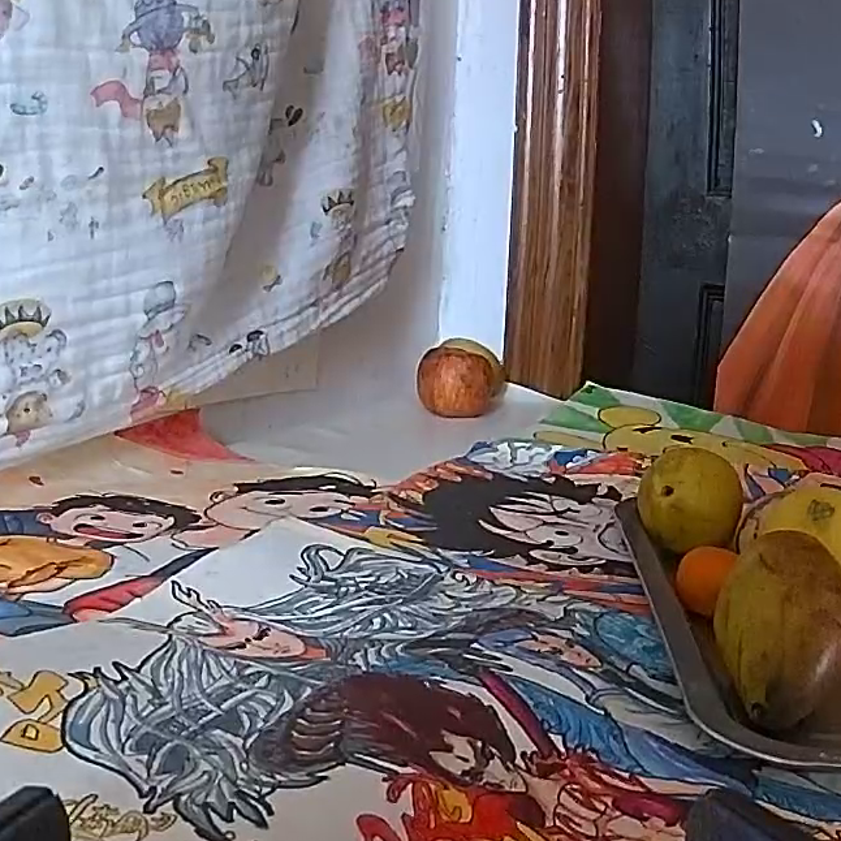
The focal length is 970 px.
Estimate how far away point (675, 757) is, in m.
0.271
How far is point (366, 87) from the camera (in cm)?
65.1
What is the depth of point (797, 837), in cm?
10.8
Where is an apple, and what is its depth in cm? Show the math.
Pixel: (460, 378)
Endpoints: (417, 378), (504, 378)
Size in pixels = 504 - 417 = 87 px
Real size: about 7.3 cm
Distance from the camera = focal length * real size / size in pixels = 970 * 7.3 / 87 = 81.4 cm
